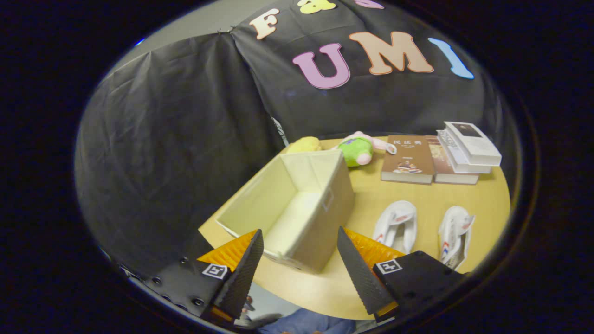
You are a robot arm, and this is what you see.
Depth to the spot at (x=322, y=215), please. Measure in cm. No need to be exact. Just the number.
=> 22
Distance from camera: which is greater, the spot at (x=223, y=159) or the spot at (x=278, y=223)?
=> spot at (x=223, y=159)
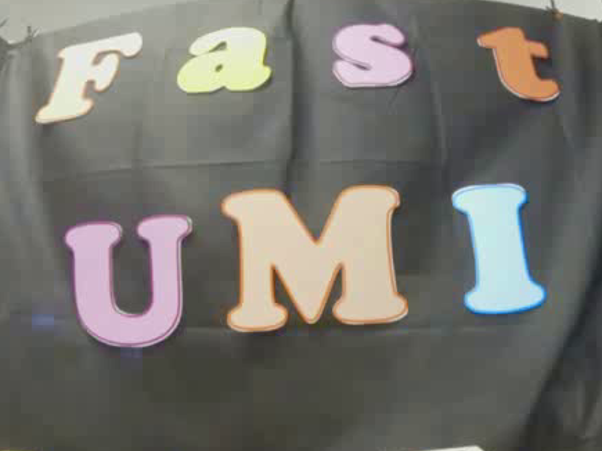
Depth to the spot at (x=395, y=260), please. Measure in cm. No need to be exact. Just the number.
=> 86
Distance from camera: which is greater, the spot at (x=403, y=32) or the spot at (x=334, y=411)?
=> spot at (x=403, y=32)
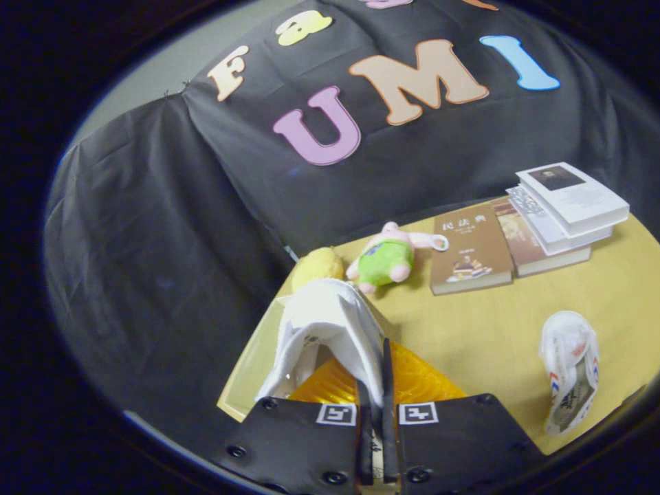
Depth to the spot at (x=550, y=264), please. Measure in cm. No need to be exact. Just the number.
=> 25
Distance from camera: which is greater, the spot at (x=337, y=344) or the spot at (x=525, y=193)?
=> spot at (x=525, y=193)
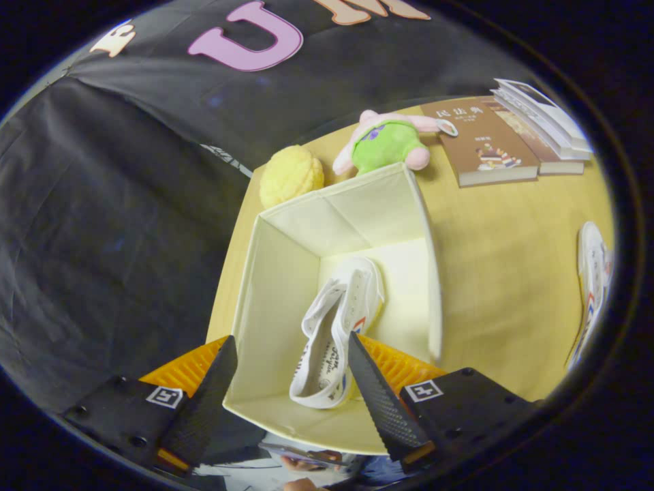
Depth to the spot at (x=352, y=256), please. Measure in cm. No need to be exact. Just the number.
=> 34
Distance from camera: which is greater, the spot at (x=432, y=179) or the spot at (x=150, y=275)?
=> spot at (x=150, y=275)
